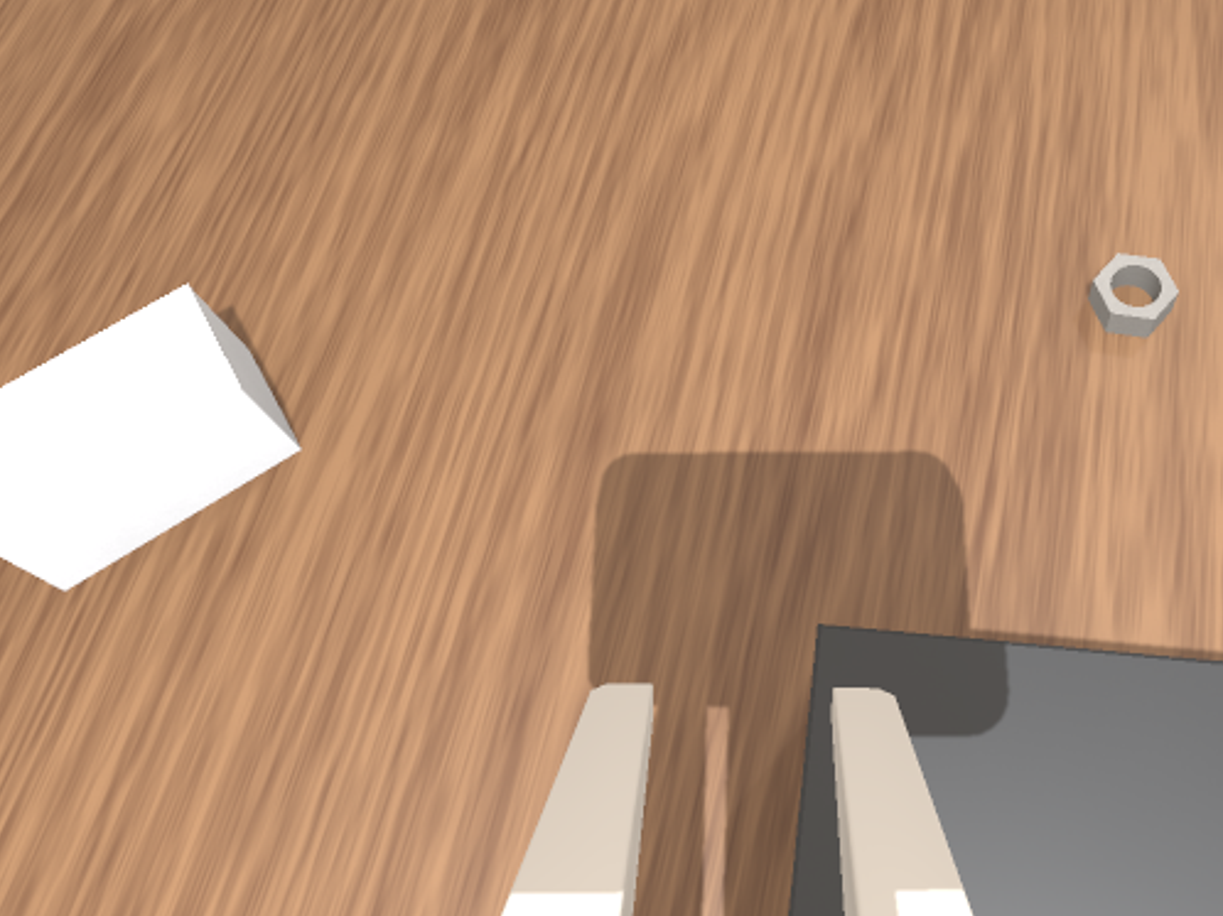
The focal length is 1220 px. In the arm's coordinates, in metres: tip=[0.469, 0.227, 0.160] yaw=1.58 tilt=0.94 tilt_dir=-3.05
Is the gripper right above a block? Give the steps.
Block: pixel (114, 440)
Spot straight below the gripper: (798, 826)
Error right in the picture ≈ -0.143 m
Error up in the picture ≈ 0.078 m
Picture right, in the arm's axes = (cos(yaw), sin(yaw)) = (cos(1.58), sin(1.58)) = (-0.009, 1.000)
Picture up, in the arm's axes = (-sin(yaw), cos(yaw)) = (-1.000, -0.009)
Move = error right × picture right + error up × picture up = -0.143 × (-0.009, 1.000) + 0.078 × (-1.000, -0.009) = (-0.077, -0.144) m
Target = tip + move = (0.469, 0.227) + (-0.077, -0.144) = (0.392, 0.083) m
Distance to move = √((-0.077)² + (-0.144)²) = 0.163 m
Lined up (within 0.02 m)? 0.163 ≥ 0.02, so no
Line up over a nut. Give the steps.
Nut: pixel (1135, 276)
Spot straight below the gripper: (798, 826)
Error right in the picture ≈ 0.075 m
Error up in the picture ≈ 0.125 m
Picture right, in the arm's axes = (cos(yaw), sin(yaw)) = (cos(1.58), sin(1.58)) = (-0.009, 1.000)
Picture up, in the arm's axes = (-sin(yaw), cos(yaw)) = (-1.000, -0.009)
Move = error right × picture right + error up × picture up = 0.075 × (-0.009, 1.000) + 0.125 × (-1.000, -0.009) = (-0.126, 0.074) m
Target = tip + move = (0.469, 0.227) + (-0.126, 0.074) = (0.343, 0.301) m
Distance to move = √((-0.126)² + 0.074²) = 0.146 m
Lined up already (within 0.02 m)? 0.146 ≥ 0.02, so no
